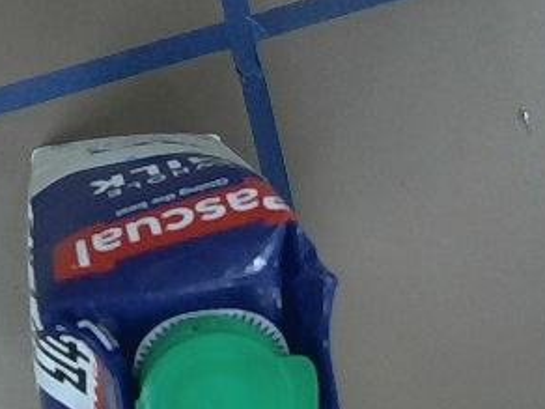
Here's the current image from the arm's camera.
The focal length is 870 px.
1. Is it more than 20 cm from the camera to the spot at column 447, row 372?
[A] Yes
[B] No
A
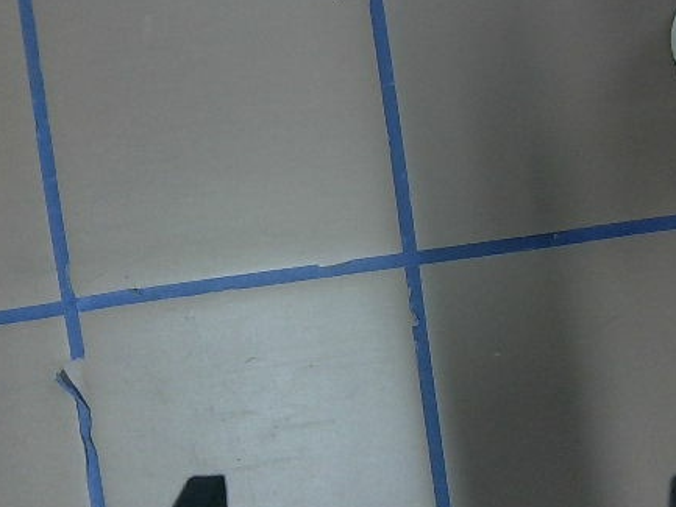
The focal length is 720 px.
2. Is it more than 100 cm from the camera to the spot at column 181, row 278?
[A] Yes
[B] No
B
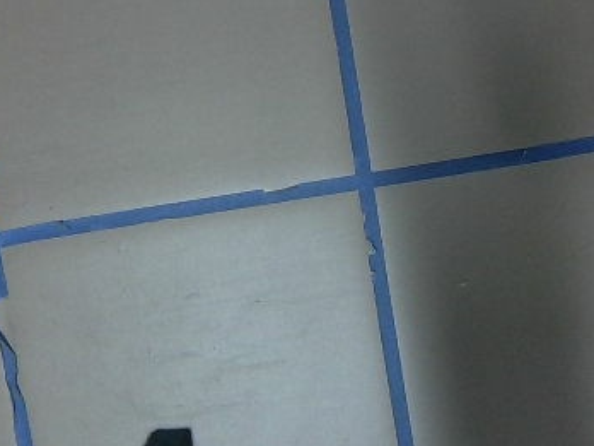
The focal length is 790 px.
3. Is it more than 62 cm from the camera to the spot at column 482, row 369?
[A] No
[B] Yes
A
